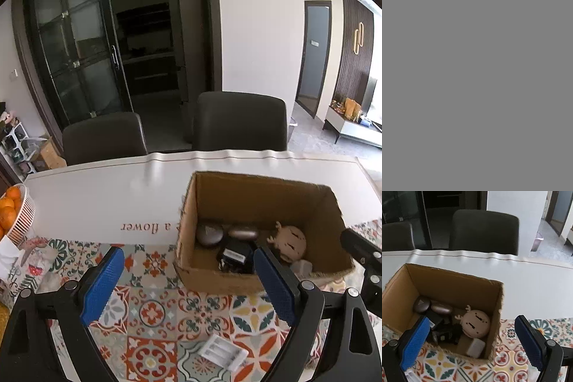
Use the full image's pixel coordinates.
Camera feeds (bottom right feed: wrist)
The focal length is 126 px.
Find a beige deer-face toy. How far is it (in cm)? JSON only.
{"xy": [476, 323], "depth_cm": 29.2}
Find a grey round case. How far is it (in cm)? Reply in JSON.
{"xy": [421, 304], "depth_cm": 33.5}
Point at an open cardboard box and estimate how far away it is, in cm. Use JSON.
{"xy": [449, 281], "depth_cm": 27.3}
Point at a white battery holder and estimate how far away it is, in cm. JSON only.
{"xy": [415, 381], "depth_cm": 22.4}
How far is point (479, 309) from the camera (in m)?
0.33
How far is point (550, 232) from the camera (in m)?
2.33
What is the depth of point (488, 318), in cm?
30.5
